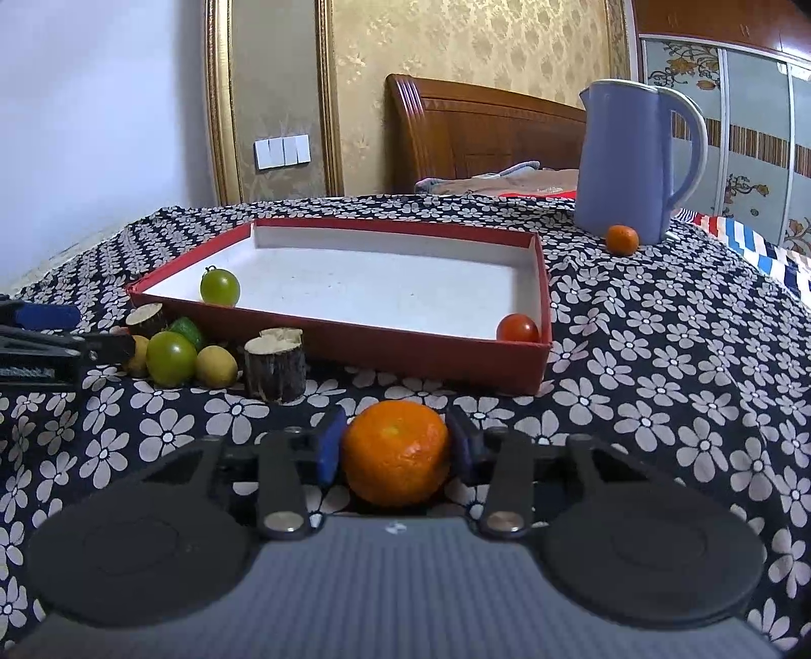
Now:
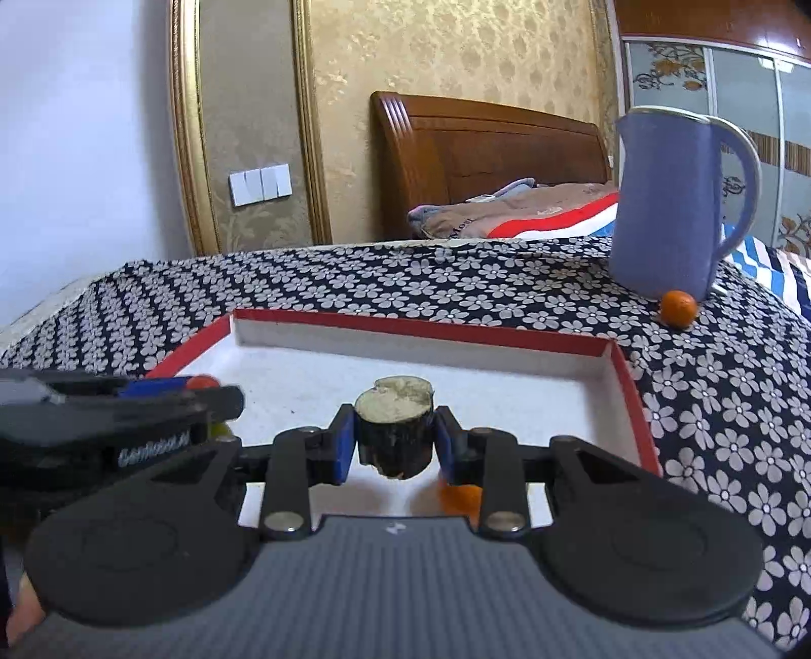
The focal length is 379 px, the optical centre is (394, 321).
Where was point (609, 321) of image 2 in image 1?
[557, 244]
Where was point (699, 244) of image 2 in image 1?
[651, 196]
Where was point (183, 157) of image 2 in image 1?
[214, 124]
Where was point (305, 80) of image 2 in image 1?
[326, 61]
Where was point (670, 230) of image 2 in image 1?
[621, 180]
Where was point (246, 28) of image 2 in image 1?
[274, 13]
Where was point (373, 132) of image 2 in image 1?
[387, 111]
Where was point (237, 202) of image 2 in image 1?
[260, 165]
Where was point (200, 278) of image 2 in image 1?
[228, 216]
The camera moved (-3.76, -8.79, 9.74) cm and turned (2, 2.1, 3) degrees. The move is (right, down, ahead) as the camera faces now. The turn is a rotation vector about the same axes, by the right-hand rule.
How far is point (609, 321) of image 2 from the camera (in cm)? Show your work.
Same point in image 1: (557, 244)
Lens distortion: too large to triangulate
Depth ≈ 33.9 cm
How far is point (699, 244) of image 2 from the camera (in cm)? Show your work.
Same point in image 1: (651, 196)
Lens distortion: too large to triangulate
Depth ≈ 33.5 cm
